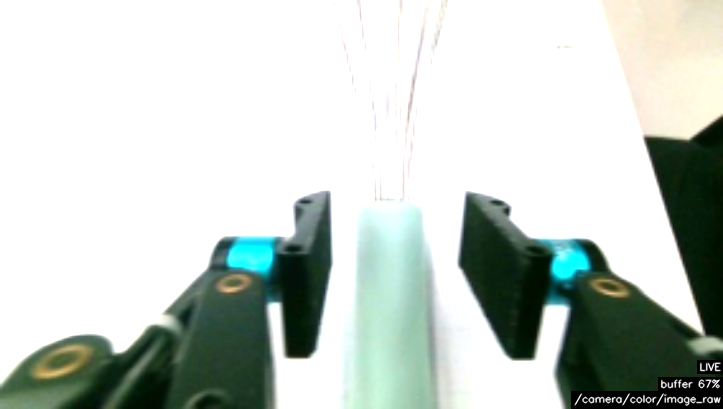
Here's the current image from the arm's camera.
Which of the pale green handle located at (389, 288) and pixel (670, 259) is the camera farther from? pixel (670, 259)
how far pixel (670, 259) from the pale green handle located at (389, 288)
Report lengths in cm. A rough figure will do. about 12 cm
